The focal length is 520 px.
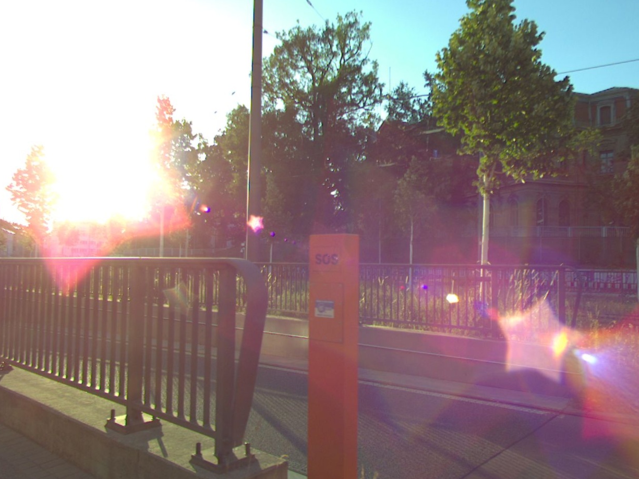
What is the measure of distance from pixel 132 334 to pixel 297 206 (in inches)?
1322

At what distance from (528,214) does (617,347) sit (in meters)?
50.1

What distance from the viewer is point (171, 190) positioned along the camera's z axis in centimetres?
1572

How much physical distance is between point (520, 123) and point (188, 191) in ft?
34.0

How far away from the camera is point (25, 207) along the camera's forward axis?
856 inches

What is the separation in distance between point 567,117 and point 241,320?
6.68 metres

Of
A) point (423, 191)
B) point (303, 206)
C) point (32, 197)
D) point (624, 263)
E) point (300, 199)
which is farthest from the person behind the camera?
point (303, 206)

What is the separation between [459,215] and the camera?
143 feet

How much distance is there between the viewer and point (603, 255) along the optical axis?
112 feet

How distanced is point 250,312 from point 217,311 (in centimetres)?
81

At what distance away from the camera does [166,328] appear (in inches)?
469

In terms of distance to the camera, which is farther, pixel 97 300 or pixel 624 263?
pixel 624 263

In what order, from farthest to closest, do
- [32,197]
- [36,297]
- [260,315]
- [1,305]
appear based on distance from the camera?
[32,197] → [260,315] → [1,305] → [36,297]

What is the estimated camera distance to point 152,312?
12201mm

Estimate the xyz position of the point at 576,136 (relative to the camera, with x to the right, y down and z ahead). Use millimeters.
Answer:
(4183, -1635, 8550)

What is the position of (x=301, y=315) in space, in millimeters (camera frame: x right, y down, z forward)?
(-354, 1397, 9785)

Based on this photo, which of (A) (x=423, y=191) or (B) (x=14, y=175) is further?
(A) (x=423, y=191)

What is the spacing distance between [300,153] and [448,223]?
13.3m

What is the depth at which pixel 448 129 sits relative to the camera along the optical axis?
30.6ft

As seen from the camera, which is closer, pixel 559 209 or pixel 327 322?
pixel 327 322

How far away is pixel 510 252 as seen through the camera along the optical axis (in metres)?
38.3

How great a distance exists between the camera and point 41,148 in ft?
72.6

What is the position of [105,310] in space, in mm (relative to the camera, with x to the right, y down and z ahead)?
(-5659, 1820, 13659)
